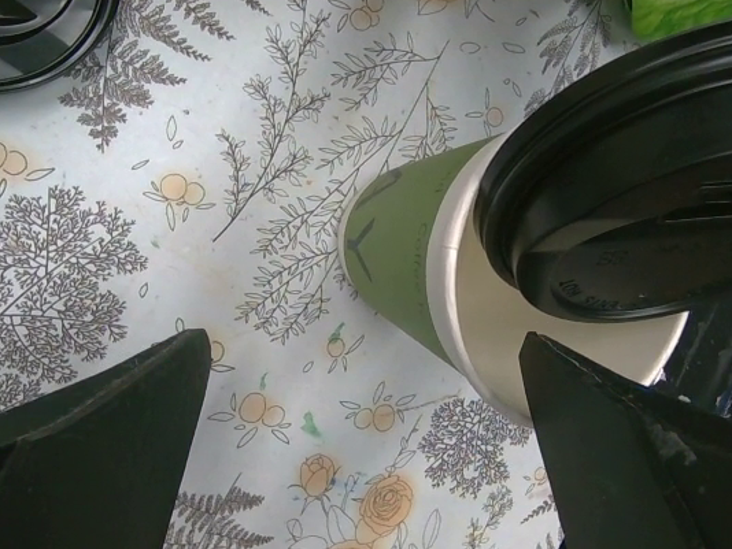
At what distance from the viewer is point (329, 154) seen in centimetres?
22.8

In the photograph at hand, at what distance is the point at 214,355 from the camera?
0.217m

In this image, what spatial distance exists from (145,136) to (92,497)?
147 mm

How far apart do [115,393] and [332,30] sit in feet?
0.588

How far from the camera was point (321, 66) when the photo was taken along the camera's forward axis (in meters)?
0.223

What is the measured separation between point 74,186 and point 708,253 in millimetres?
198

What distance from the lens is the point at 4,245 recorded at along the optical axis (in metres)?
0.186

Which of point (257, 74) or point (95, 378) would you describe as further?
point (257, 74)

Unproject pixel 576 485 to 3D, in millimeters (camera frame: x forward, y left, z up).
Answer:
(111, -44, -44)

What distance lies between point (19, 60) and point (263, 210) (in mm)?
95

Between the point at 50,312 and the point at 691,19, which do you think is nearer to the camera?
the point at 50,312

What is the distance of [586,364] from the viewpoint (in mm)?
114

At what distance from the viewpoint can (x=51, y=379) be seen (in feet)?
0.640

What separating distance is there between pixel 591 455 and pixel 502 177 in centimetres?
5.9

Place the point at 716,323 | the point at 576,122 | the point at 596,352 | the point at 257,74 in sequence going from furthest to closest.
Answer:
1. the point at 716,323
2. the point at 257,74
3. the point at 596,352
4. the point at 576,122

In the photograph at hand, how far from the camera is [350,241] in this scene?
0.217 metres

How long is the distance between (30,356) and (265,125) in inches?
4.83

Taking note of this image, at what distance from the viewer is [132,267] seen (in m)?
0.202

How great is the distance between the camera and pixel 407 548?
0.850 ft

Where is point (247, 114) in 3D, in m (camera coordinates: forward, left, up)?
(0.214, 0.047, 0.064)

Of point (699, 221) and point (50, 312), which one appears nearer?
point (699, 221)

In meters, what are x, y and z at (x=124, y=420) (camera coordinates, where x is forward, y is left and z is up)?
(0.099, 0.045, -0.027)

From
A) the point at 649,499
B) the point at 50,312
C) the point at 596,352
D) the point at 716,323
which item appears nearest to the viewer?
the point at 649,499
